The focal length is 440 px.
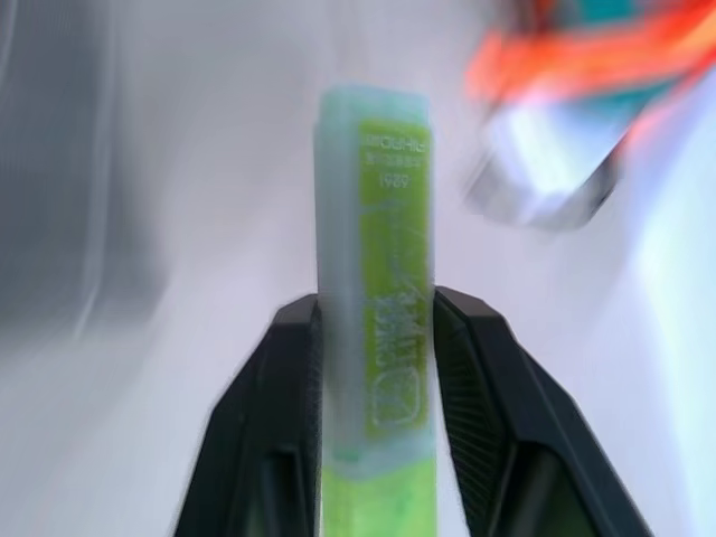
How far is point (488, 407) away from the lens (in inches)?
2.49

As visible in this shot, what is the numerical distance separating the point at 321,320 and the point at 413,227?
1.06 inches

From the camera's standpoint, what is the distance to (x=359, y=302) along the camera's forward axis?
8.8 cm

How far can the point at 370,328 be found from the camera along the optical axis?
8.9 centimetres

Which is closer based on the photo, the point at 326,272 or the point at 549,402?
the point at 549,402

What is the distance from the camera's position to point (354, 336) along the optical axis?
0.290 feet

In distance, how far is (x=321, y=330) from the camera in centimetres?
9.0

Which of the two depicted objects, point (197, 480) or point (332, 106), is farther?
point (332, 106)

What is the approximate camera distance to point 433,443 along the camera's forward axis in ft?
0.312

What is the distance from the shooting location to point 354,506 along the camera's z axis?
0.090 metres

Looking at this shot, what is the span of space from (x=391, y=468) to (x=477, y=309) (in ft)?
0.126

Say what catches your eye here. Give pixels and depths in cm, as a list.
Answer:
- light green marker (376,168): 8.9 cm

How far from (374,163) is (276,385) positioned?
48mm

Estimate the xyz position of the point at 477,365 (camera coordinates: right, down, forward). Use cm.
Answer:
(1.9, 1.5, 6.8)

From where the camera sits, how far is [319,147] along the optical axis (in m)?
0.092

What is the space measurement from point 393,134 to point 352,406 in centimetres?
5.6

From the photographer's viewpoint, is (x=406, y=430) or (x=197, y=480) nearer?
(x=197, y=480)

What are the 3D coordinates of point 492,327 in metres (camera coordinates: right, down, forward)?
(0.024, 0.010, 0.075)
